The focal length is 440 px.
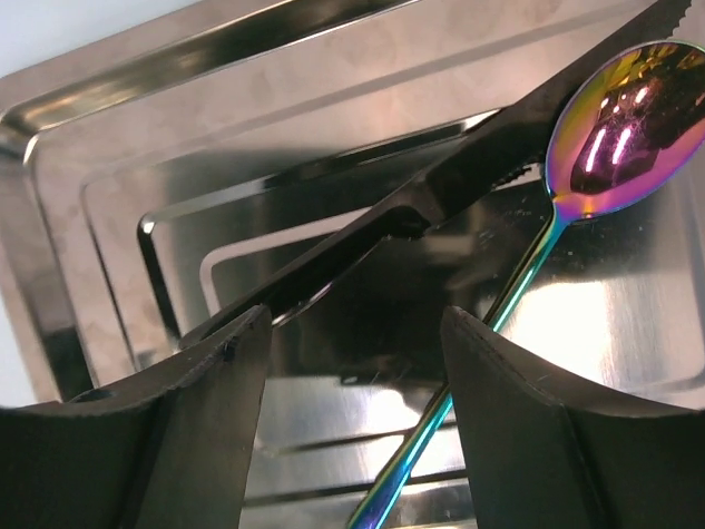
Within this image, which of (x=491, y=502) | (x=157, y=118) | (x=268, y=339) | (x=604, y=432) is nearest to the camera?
(x=604, y=432)

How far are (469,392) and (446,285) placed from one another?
0.175ft

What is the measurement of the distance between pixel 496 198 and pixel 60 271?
0.612 ft

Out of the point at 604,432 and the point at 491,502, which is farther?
the point at 491,502

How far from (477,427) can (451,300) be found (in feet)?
0.200

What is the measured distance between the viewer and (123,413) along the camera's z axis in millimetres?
63

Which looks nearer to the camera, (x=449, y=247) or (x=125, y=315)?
(x=449, y=247)

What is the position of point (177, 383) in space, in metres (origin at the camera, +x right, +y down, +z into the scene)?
(-0.034, 0.023, 0.085)

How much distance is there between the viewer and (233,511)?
110 millimetres

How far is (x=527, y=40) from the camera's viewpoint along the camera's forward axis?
0.148 m

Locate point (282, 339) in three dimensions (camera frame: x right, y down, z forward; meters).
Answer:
(-0.028, 0.030, 0.177)

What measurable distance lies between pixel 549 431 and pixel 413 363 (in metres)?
0.103

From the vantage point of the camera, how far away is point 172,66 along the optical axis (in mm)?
167

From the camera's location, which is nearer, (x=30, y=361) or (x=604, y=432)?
(x=604, y=432)

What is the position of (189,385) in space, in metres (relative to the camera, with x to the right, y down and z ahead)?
(-0.032, 0.024, 0.084)

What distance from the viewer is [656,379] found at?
0.522 ft

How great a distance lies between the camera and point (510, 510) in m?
0.085

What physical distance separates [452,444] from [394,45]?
0.154 m

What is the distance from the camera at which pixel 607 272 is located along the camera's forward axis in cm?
15.5

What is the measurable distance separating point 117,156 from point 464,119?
0.139 metres

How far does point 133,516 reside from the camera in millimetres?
67

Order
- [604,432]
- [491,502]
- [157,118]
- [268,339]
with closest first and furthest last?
[604,432]
[491,502]
[268,339]
[157,118]

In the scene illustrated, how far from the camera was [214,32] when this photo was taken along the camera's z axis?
15.8cm
